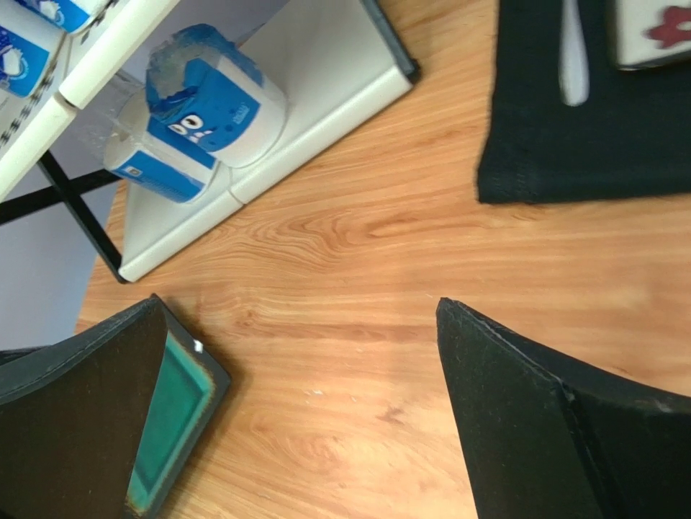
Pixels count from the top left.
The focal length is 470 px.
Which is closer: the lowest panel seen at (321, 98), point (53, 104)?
point (53, 104)

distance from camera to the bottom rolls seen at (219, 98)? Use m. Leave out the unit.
0.451

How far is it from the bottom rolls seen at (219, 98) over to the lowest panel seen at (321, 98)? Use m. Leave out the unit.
0.108

